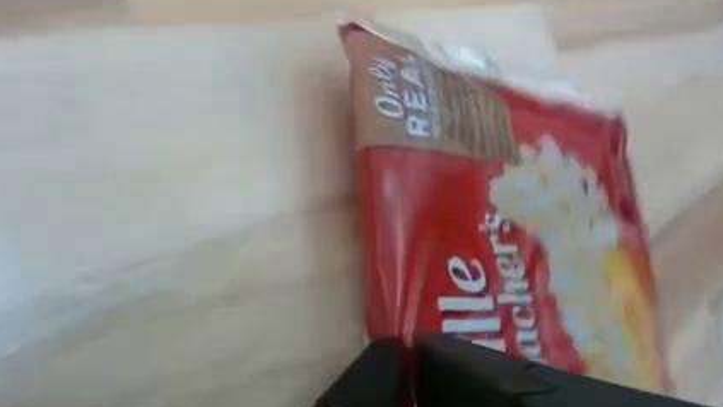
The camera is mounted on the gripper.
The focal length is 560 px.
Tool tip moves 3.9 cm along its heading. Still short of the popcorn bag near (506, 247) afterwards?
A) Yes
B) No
B
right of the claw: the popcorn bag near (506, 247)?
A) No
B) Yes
B
